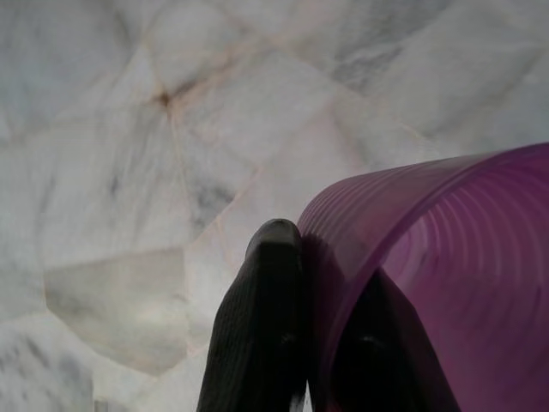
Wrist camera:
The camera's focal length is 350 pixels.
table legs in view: no
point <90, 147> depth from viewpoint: 80.6 cm
